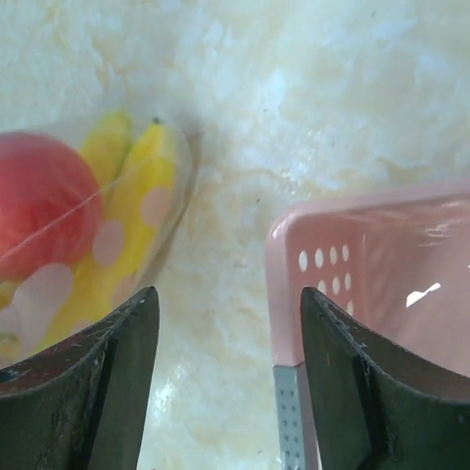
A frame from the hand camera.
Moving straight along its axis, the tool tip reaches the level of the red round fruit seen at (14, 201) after 5.5 centimeters.
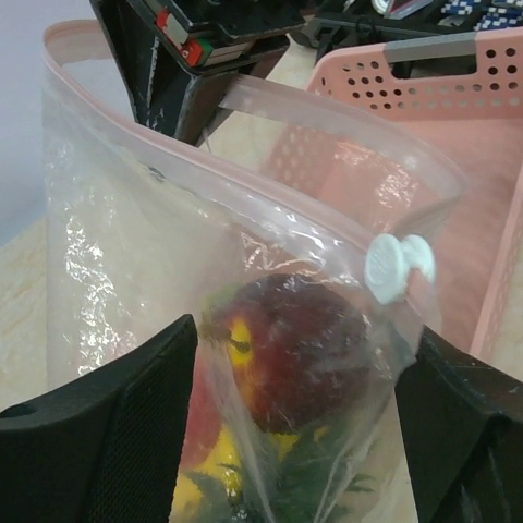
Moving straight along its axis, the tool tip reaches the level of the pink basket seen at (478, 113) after 30.2 centimeters.
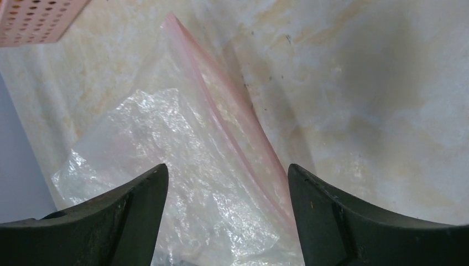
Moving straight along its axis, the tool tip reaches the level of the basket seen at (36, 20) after 22.4 centimeters.
